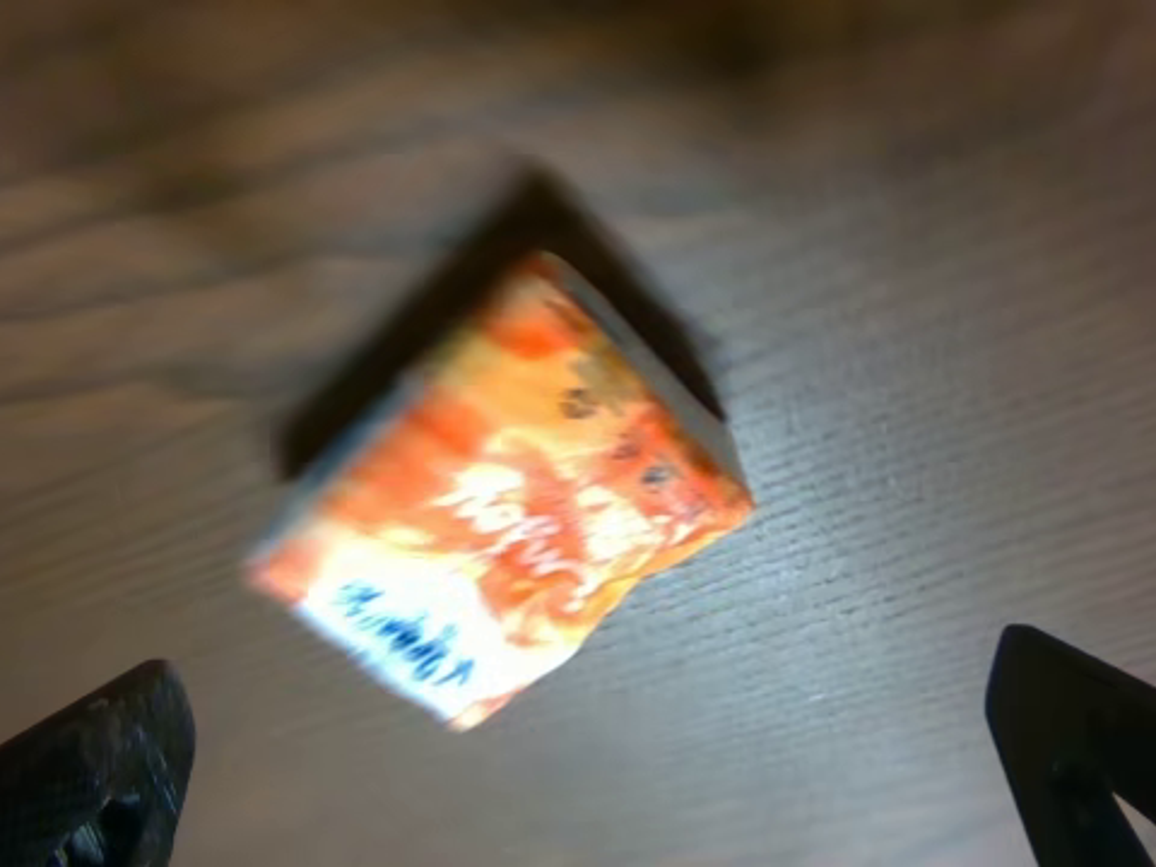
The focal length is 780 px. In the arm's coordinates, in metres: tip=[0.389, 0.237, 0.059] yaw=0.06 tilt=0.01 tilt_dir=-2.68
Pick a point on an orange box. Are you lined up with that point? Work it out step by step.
Orange box: at (506, 492)
Spot straight below the gripper: (573, 555)
Offset right in the picture: about -0.011 m
Offset up in the picture: about 0.012 m
Picture right, in the arm's axes = (cos(yaw), sin(yaw)) = (cos(0.06), sin(0.06)) = (0.998, 0.060)
Picture up, in the arm's axes = (-sin(yaw), cos(yaw)) = (-0.060, 0.998)
Move = offset right * picture right + offset up * picture up = -0.011 * (0.998, 0.060) + 0.012 * (-0.060, 0.998) = (-0.012, 0.011) m
Target = tip + move = (0.389, 0.237) + (-0.012, 0.011) = (0.377, 0.248) m
Distance to move = sqrt((-0.012)^2 + 0.011^2) = 0.016 m
Lined up (within 0.02 m)? 0.016 < 0.02, so yes
